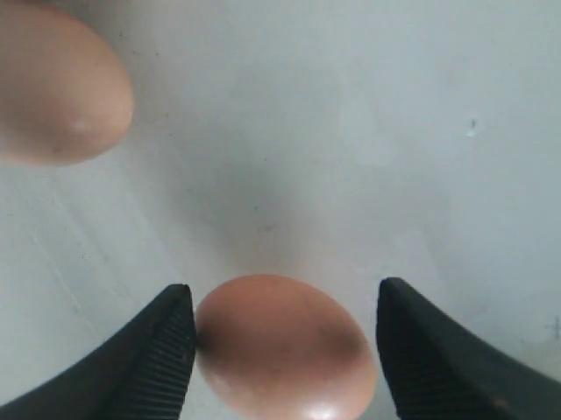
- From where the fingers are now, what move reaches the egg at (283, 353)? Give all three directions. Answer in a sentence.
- Travel 0.001 m to the left, 0.004 m down and 0.011 m back.
